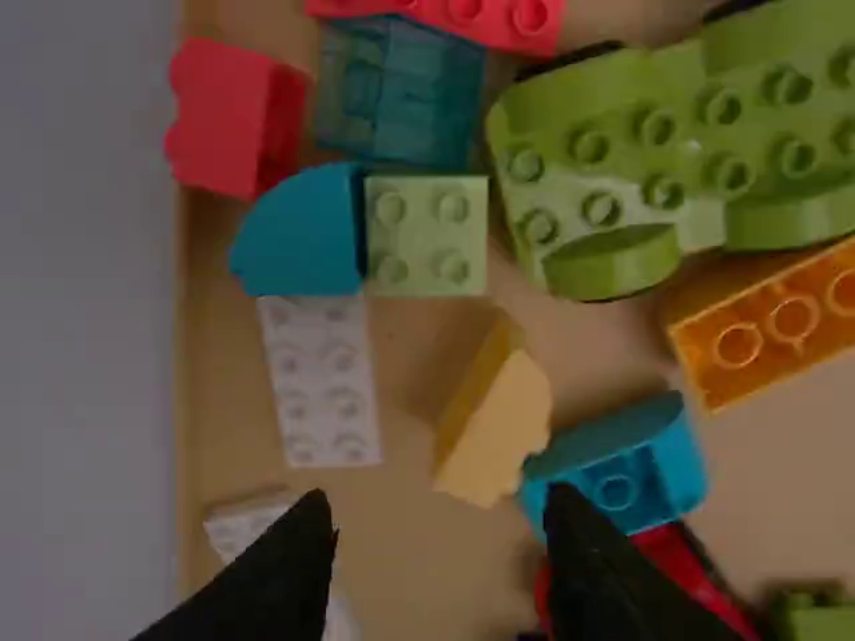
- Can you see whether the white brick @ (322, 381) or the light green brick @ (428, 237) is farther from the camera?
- the white brick
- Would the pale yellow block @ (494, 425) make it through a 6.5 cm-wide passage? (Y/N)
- Y
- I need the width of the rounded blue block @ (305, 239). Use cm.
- 3.1 cm
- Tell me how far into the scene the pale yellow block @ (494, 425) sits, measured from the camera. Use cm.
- 14.4 cm
